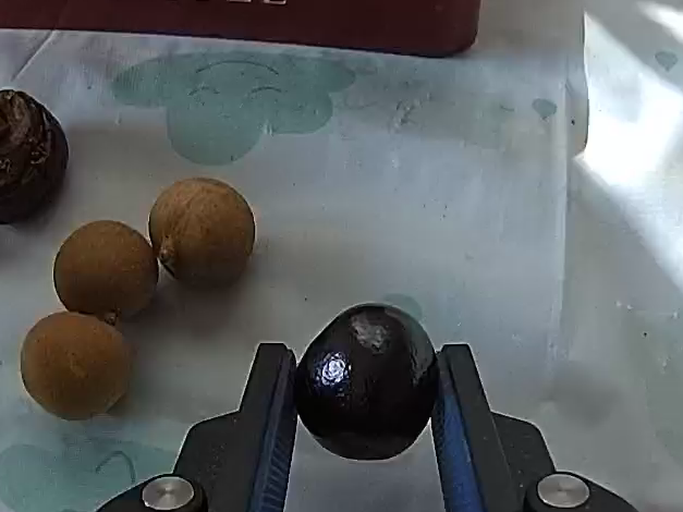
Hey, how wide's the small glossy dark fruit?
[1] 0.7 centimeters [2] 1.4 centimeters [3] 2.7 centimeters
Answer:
3
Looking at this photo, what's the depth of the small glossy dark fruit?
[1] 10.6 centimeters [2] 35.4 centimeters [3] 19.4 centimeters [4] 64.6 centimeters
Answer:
1
